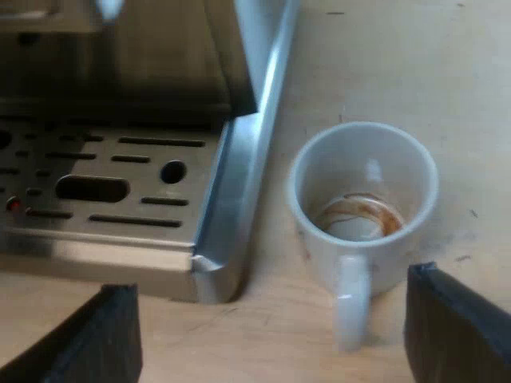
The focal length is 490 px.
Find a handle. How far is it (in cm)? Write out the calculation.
Position in the image: (354, 285)
Endpoints: (335, 302), (369, 304)
Apparent size = √((369 - 335)² + (304 - 302)²) = 34 px
True size ≈ 1.8 cm
Depth = focal length × true size / apparent size = 490 × 1.8 / 34 = 25.9 cm
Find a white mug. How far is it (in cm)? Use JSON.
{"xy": [362, 183], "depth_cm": 34.1}
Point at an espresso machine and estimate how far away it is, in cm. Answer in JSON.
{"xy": [139, 104], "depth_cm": 37.2}
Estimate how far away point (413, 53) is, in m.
0.437
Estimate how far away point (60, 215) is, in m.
0.341
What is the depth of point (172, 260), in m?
0.310
